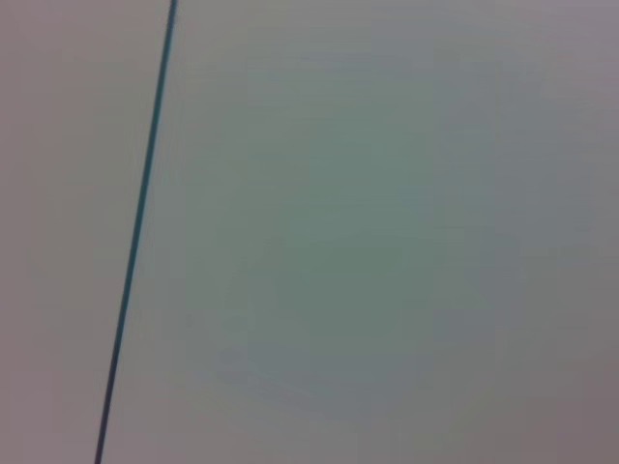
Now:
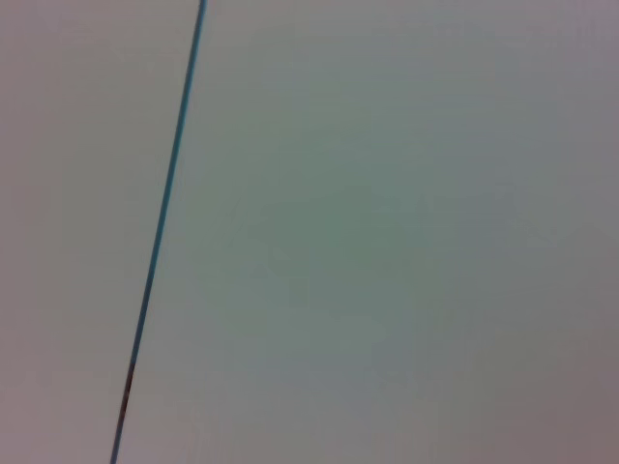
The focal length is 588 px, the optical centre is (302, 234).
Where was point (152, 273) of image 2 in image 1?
[110, 384]
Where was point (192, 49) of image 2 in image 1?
[146, 155]
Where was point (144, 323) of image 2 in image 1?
[104, 437]
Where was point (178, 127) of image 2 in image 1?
[133, 232]
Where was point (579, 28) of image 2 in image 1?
[528, 113]
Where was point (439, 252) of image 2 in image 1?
[407, 341]
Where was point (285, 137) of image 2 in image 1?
[244, 236]
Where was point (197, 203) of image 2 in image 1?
[156, 308]
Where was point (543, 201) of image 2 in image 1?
[506, 283]
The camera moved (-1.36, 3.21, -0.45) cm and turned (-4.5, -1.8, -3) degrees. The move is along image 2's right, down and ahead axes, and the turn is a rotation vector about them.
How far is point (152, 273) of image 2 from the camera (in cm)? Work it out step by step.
Match in image 1: (110, 384)
Lens distortion: small
Without the rotation = (110, 384) rotated by (4.5, 1.8, 3) degrees = (127, 325)
Shift in y = 325 - 273 = 52 px
Pixels from centre = 325 - 234 = 91 px
Depth = (focal length * move down - pixels from centre * move ahead) / shift = (588 * 3.21 - 91 * (-0.45)) / 52 = (1887.48 - (-40.95)) / 52 = 1928.43 / 52 = 37.1 cm
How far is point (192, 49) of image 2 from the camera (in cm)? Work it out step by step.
Match in image 1: (146, 155)
Lens distortion: small
Without the rotation = (146, 155) rotated by (4.5, 1.8, 3) degrees = (169, 101)
Shift in y = 101 - 49 = 52 px
Pixels from centre = 101 - 234 = -133 px
Depth = (focal length * move down - pixels from centre * move ahead) / shift = (588 * 3.21 - (-133) * (-0.45)) / 52 = (1887.48 - 59.85) / 52 = 1827.63 / 52 = 35.1 cm
